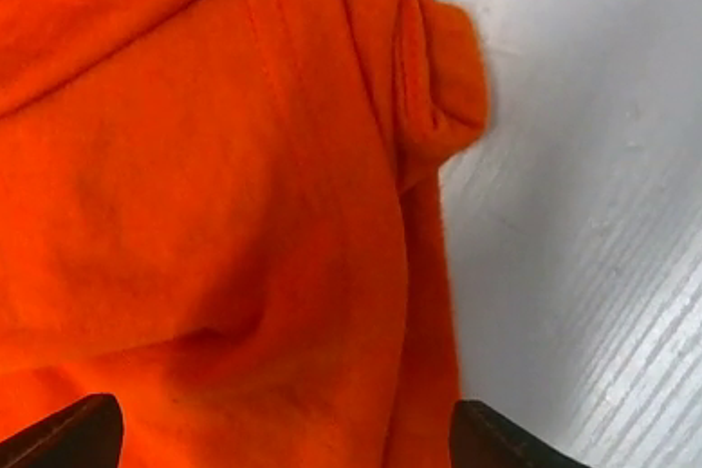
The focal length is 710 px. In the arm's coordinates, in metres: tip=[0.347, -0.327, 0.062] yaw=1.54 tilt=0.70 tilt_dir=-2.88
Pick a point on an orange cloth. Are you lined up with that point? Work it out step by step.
Orange cloth: pixel (78, 140)
Spot straight below the gripper: (313, 377)
Gap right in the image ≈ -0.054 m
Gap up in the image ≈ 0.056 m
Image right, in the arm's axes = (cos(yaw), sin(yaw)) = (cos(1.54), sin(1.54)) = (0.031, 1.000)
Image up, in the arm's axes = (-sin(yaw), cos(yaw)) = (-1.000, 0.031)
Move = gap right × image right + gap up × image up = -0.054 × (0.031, 1.000) + 0.056 × (-1.000, 0.031) = (-0.058, -0.052) m
Goal = tip + move = (0.347, -0.327) + (-0.058, -0.052) = (0.289, -0.379) m
Length of the move = √((-0.058)² + (-0.052)²) = 0.078 m
Lined up (within 0.02 m)? 0.078 ≥ 0.02, so no
